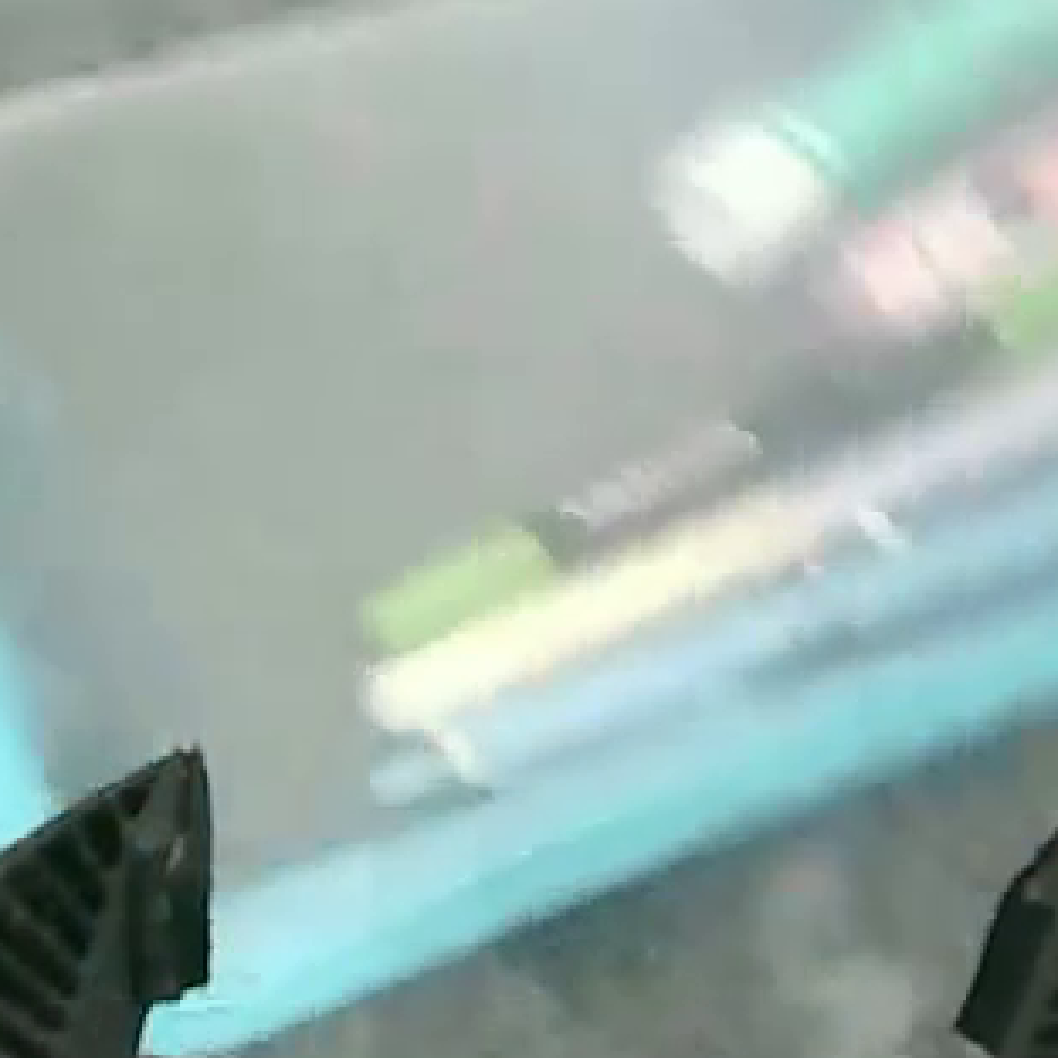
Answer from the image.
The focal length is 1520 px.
Q1. Camera distance of the white cap? [millimeters] Answer in JSON.
A1. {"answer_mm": 228}

Q2. What's the white cap's width? [millimeters] Answer in JSON.
A2. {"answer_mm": 24}

